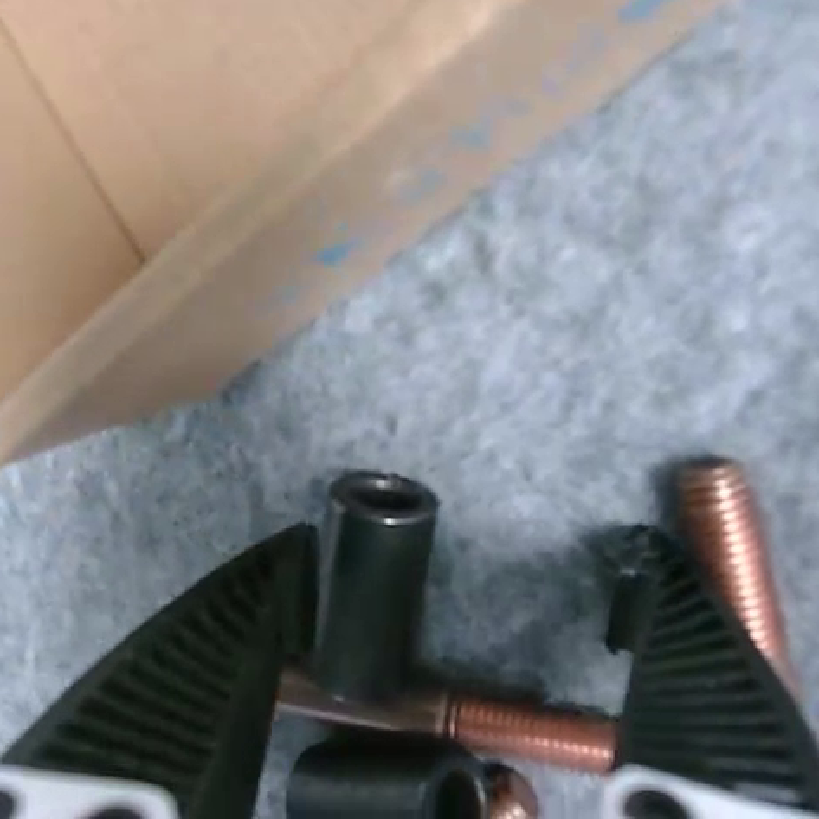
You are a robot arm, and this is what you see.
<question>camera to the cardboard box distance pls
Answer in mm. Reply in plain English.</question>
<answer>The depth of the cardboard box is 134 mm.</answer>
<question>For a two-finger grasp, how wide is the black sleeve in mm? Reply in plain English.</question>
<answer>The real width of the black sleeve is roughly 16 mm.</answer>
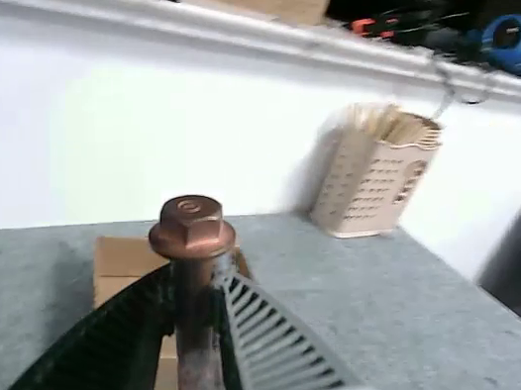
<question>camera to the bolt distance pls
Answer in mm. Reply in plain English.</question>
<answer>The depth of the bolt is 114 mm.</answer>
